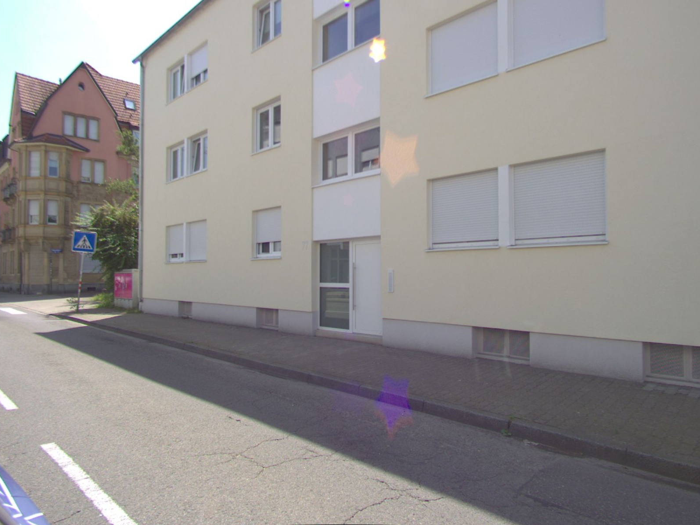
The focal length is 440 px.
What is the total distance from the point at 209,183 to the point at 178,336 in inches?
188

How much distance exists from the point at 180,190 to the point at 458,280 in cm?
1068

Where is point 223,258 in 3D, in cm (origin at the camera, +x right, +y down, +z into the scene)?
(-368, -10, 1270)

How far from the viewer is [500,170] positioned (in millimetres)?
7191

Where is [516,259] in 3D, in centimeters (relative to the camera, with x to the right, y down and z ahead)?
(260, -4, 687)

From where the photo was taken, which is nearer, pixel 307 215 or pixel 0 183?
pixel 307 215

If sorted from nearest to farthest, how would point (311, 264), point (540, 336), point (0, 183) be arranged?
point (540, 336)
point (311, 264)
point (0, 183)

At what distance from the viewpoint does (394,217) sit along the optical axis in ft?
27.8

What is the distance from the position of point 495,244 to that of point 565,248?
1.16 metres

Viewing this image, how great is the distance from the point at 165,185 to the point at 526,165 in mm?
12737

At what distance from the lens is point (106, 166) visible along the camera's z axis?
112 ft

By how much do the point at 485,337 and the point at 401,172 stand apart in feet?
10.9

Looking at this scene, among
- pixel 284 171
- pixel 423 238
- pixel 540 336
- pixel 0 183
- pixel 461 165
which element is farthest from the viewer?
pixel 0 183

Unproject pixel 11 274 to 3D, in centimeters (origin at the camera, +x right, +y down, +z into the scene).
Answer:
(-2821, 94, 3604)

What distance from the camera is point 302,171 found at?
10.4 m

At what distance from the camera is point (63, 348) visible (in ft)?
30.9

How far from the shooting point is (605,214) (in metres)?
6.18

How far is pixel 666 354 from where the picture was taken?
572 cm

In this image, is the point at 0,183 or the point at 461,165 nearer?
the point at 461,165

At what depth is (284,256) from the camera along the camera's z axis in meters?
10.7

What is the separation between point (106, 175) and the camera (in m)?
34.0

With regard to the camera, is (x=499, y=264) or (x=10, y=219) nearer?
(x=499, y=264)

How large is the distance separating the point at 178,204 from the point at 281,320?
259 inches
